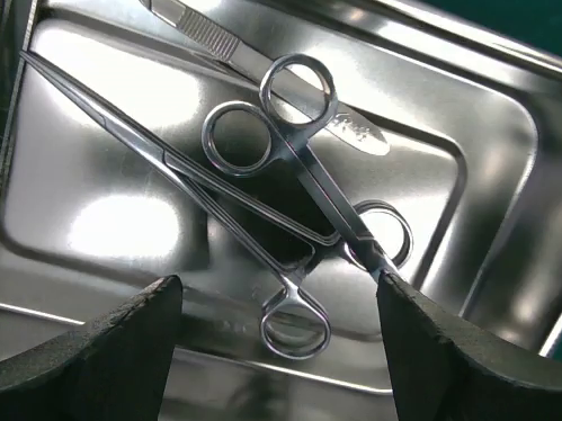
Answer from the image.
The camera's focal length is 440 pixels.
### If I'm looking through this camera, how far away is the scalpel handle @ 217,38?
Roughly 0.165 metres.

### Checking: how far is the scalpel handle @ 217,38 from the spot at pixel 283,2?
Around 0.028 metres, point to point.

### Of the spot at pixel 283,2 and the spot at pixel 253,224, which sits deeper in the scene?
It's the spot at pixel 253,224.

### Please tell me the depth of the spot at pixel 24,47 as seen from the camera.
Roughly 0.161 metres.

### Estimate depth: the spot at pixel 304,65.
Roughly 0.168 metres from the viewpoint.

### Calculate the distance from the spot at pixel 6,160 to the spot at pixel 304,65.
I get 0.121 metres.

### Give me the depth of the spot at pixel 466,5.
I'd say 0.164 metres.

